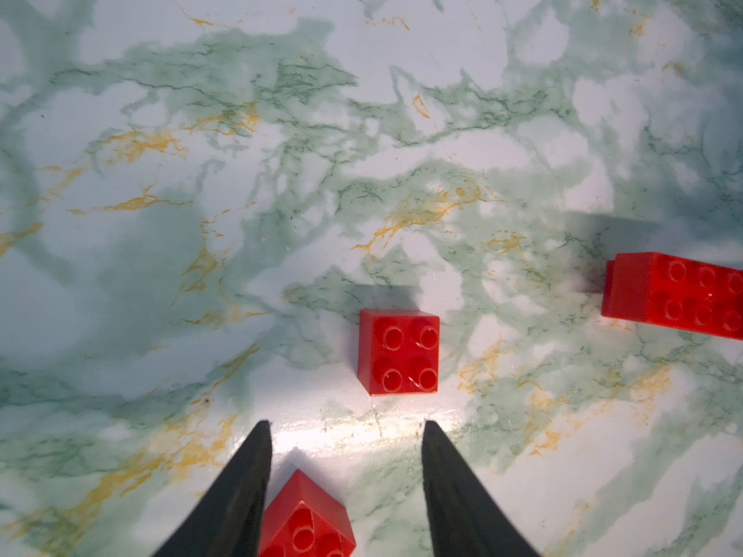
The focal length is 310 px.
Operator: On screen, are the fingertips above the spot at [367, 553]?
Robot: Yes.
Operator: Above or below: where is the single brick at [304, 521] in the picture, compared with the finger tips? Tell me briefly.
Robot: The single brick at [304, 521] appears below the finger tips in the picture.
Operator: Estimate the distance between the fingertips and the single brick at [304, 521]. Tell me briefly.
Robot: 5.7 cm.
